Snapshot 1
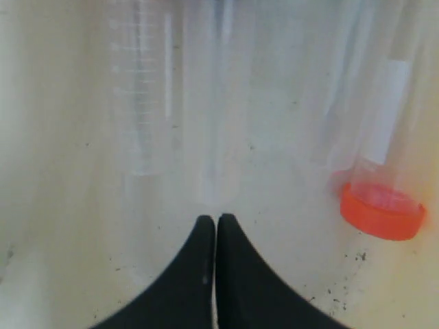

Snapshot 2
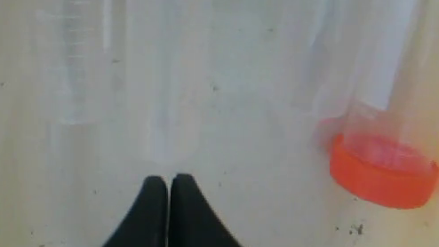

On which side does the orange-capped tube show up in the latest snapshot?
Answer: right
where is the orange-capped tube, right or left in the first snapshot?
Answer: right
